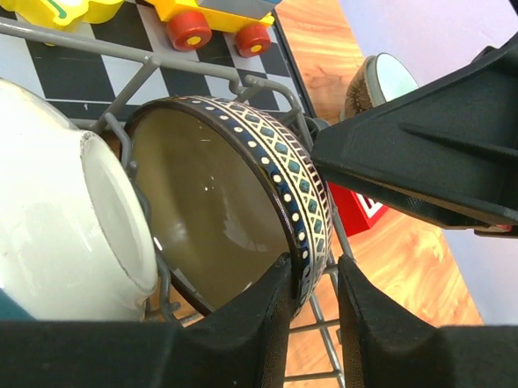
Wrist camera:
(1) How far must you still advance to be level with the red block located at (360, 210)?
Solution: Estimated 5.8 inches.
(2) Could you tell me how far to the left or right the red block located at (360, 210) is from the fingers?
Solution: Maybe 1.5 inches right.
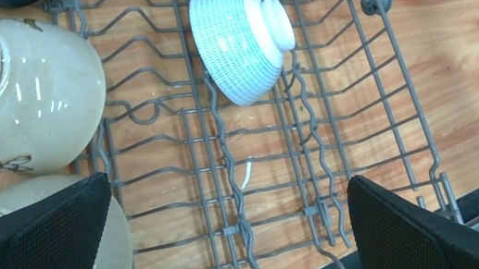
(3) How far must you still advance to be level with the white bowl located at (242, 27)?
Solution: Estimated 7.3 inches.
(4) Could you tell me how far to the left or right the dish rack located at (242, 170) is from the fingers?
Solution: Maybe 0.4 inches right.
